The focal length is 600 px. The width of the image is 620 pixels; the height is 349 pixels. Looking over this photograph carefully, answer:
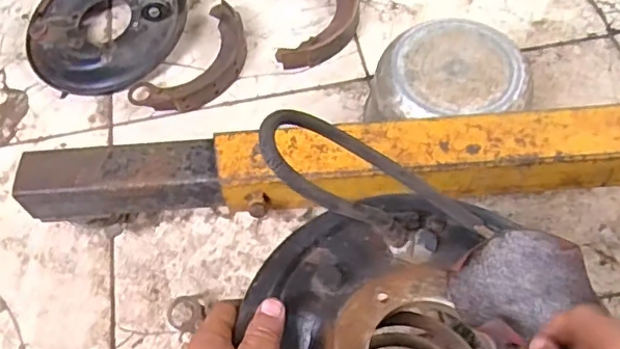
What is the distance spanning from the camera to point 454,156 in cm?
65.7

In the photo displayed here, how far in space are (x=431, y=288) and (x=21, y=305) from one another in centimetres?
57.6

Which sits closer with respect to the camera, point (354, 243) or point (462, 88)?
point (354, 243)

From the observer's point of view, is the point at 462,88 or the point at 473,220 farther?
the point at 462,88

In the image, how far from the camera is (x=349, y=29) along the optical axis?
951 mm

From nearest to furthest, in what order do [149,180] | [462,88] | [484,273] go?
[484,273], [149,180], [462,88]

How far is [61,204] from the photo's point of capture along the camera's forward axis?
27.03 inches

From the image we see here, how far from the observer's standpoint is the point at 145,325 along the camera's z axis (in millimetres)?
758

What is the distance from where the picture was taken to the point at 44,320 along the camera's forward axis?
76.8 centimetres

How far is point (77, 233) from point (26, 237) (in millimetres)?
69

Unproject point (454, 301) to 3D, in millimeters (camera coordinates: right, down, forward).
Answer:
(106, 94, 441)

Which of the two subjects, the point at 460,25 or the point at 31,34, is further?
the point at 31,34

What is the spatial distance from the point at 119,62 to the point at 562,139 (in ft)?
2.143

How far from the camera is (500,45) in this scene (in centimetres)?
78.4

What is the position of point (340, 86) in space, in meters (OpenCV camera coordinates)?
(0.047, -0.136, 0.922)

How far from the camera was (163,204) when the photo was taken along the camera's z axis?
0.704 meters

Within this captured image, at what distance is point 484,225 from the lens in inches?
18.37

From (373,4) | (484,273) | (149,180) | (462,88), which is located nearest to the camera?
(484,273)

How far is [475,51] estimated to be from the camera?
785mm

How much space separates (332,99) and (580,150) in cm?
37.8

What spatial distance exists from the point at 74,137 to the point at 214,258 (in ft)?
1.013

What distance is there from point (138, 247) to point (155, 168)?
7.06 inches

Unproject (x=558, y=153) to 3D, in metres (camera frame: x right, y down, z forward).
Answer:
(0.269, -0.023, 0.645)
